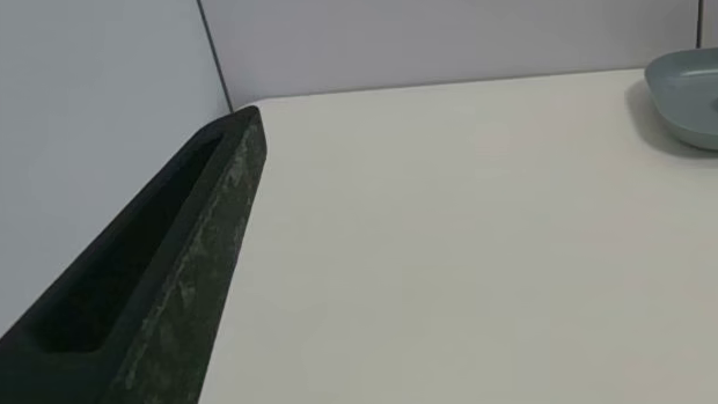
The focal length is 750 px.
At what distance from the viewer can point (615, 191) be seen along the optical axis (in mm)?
461

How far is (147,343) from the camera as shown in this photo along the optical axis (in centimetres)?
8.3

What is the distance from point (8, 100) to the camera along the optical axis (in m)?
0.40

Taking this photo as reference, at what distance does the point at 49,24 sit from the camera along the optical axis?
43.2 cm

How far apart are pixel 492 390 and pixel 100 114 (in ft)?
0.95

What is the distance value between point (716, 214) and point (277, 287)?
264 mm

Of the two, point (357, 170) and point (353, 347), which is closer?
point (353, 347)

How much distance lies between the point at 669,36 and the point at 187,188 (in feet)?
1.83

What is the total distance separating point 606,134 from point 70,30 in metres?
0.35

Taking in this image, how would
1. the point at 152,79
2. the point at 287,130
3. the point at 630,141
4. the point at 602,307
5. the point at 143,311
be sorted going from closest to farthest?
the point at 143,311, the point at 602,307, the point at 630,141, the point at 152,79, the point at 287,130

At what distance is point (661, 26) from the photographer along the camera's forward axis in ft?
1.87

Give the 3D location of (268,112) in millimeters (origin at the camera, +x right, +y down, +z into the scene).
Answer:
(-75, -78, 660)

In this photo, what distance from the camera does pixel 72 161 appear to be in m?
0.45

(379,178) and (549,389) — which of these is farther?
(379,178)

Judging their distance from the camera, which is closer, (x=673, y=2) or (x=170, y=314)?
(x=170, y=314)

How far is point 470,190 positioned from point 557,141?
81 mm

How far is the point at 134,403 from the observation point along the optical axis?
8.0 cm

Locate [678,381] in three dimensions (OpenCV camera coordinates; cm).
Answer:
(14.6, 8.3, 33.1)

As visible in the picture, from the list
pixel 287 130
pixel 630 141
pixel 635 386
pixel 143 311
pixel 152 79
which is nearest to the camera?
pixel 143 311

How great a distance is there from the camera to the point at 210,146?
11.3cm

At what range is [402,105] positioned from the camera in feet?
2.03

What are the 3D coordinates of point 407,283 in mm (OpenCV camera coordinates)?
(29, 46, 432)

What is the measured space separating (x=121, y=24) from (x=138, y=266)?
1.470 ft
